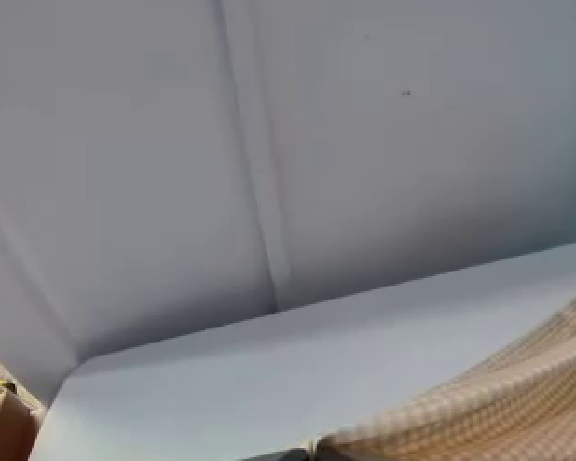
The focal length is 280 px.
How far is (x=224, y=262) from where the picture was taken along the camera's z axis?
312 millimetres

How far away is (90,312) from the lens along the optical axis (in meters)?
0.279

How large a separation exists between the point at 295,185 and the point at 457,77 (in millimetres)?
241

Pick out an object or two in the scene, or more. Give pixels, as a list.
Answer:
- cloth [573,400]

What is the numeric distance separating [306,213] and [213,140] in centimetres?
12.2

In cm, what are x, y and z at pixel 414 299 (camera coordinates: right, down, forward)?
(15.0, 7.6, 30.6)

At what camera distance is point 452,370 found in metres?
0.204

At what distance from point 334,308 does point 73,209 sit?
0.968 feet

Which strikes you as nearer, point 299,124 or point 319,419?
point 319,419

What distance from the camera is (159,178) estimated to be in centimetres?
26.7

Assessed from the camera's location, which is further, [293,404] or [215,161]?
[215,161]

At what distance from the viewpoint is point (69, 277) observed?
26.1cm

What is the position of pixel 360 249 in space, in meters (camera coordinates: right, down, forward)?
(0.092, 0.021, 0.352)

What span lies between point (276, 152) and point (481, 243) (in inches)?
13.66

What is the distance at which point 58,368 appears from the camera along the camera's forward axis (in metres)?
0.267

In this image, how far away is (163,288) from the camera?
0.980 ft

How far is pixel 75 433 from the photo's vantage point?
19.3 cm

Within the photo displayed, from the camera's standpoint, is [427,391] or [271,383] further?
[271,383]
